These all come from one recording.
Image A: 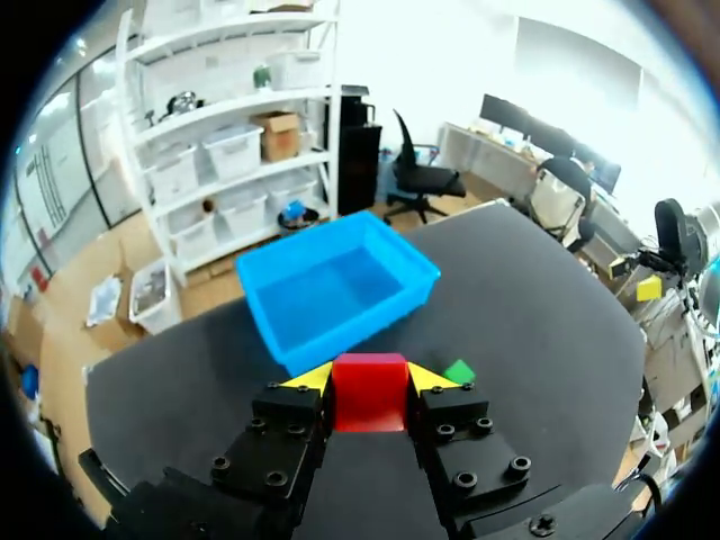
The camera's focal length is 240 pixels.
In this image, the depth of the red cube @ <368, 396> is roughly 9.2 cm.
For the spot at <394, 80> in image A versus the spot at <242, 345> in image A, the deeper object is the spot at <394, 80> in image A.
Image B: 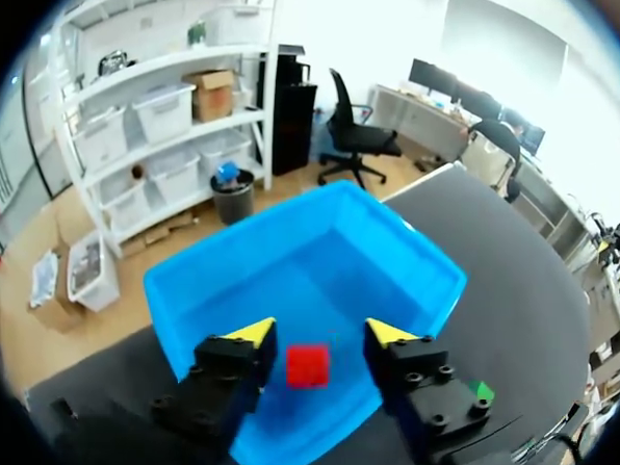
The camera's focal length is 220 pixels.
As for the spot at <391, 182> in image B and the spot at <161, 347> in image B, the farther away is the spot at <391, 182> in image B.
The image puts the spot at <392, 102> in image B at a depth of 234.8 cm.
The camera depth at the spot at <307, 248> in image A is 35.3 cm.
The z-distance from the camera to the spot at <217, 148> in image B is 117.1 cm.
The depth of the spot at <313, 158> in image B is 181.6 cm.
